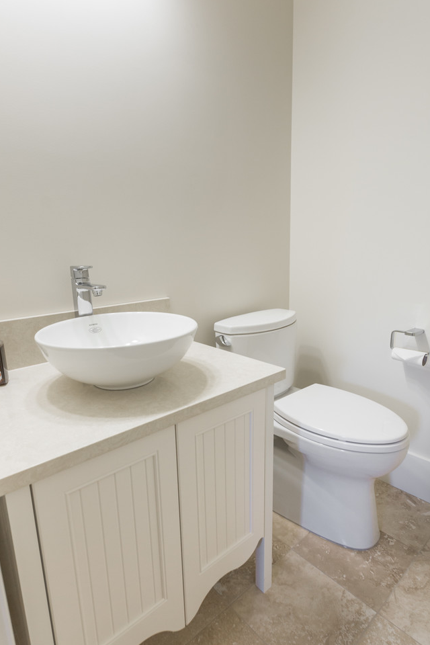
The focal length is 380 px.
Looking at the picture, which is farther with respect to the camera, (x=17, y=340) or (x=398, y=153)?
(x=398, y=153)

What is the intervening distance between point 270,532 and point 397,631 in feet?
1.45

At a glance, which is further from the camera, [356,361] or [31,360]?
[356,361]

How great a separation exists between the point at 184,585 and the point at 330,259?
1473mm

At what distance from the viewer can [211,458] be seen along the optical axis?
98 centimetres

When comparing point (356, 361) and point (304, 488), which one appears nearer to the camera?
point (304, 488)

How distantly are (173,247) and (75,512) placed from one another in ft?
3.28

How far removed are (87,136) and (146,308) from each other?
595mm

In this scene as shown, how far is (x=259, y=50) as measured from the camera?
168 cm

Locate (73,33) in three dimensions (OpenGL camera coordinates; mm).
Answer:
(-424, 867, -1142)

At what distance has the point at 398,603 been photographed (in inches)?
47.7

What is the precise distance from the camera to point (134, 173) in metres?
1.33

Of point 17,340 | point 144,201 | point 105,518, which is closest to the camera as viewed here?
point 105,518

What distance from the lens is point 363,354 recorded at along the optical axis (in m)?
1.82

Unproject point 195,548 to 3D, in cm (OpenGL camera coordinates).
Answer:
(-5, -59, -99)

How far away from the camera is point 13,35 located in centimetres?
104

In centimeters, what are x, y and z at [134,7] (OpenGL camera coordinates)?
(-27, 104, -125)

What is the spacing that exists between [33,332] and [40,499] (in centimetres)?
59

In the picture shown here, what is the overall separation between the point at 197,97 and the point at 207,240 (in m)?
0.55

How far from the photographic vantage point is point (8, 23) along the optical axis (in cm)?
103

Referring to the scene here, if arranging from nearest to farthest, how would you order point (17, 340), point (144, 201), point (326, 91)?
1. point (17, 340)
2. point (144, 201)
3. point (326, 91)

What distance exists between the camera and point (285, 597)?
125cm

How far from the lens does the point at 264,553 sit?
123 centimetres
